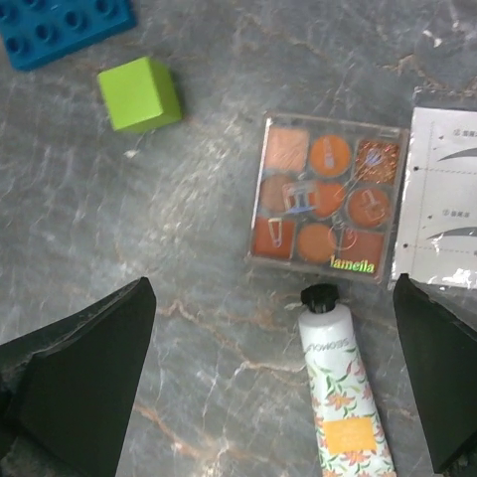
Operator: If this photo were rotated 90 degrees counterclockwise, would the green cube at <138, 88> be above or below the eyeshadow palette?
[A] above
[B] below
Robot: B
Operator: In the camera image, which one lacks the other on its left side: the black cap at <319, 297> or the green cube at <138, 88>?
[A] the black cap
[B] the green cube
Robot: B
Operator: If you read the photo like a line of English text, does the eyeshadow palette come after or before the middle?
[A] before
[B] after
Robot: B
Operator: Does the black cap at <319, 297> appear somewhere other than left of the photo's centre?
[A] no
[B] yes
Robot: B
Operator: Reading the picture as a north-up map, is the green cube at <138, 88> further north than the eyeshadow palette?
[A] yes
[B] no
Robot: A
